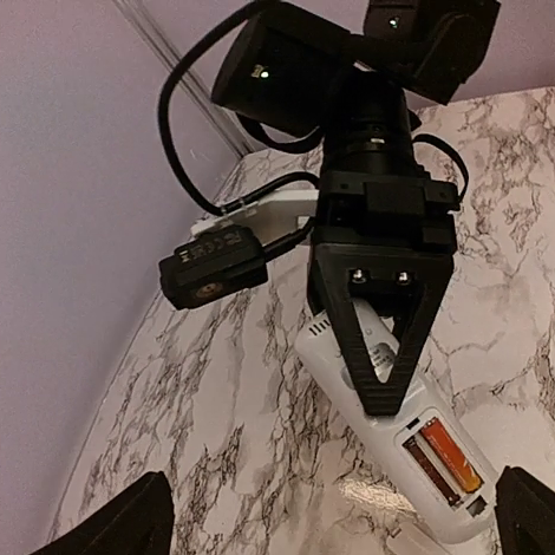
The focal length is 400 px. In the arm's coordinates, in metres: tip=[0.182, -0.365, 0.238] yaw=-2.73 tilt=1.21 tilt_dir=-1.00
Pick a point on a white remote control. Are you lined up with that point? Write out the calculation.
White remote control: pixel (386, 433)
Spot straight below the gripper: (459, 553)
Gap right in the picture ≈ -0.007 m
Gap up in the picture ≈ 0.048 m
Picture right, in the arm's axes = (cos(yaw), sin(yaw)) = (cos(-2.73), sin(-2.73)) = (-0.916, -0.400)
Picture up, in the arm's axes = (-sin(yaw), cos(yaw)) = (0.400, -0.916)
Move = gap right · picture right + gap up · picture up = -0.007 · (-0.916, -0.400) + 0.048 · (0.400, -0.916) = (0.026, -0.041) m
Target = tip + move = (0.182, -0.365) + (0.026, -0.041) = (0.208, -0.406) m
Distance to move = √(0.026² + (-0.041)²) = 0.049 m
Lined up (within 0.02 m)? 0.049 ≥ 0.02, so no
